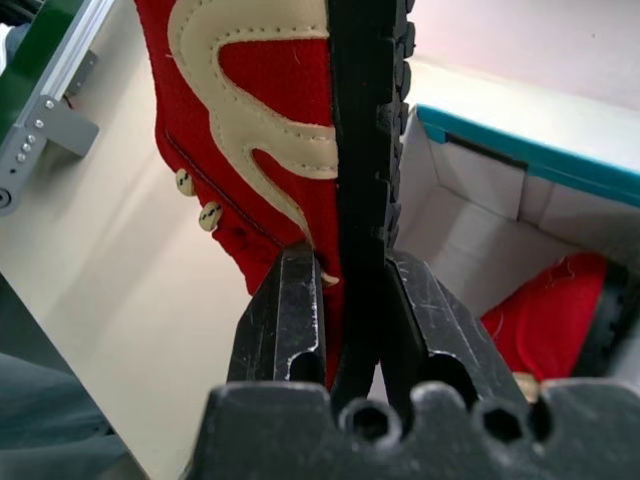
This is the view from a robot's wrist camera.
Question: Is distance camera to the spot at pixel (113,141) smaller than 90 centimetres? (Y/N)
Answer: Y

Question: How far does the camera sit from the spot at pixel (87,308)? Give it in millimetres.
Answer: ~354 millimetres

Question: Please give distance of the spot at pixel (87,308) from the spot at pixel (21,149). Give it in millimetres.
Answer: ~164 millimetres

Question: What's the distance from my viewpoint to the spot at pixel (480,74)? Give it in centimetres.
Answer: ~23.7 centimetres

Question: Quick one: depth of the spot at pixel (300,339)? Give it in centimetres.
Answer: ~6.1 centimetres

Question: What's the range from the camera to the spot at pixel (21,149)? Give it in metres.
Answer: ~0.367 metres

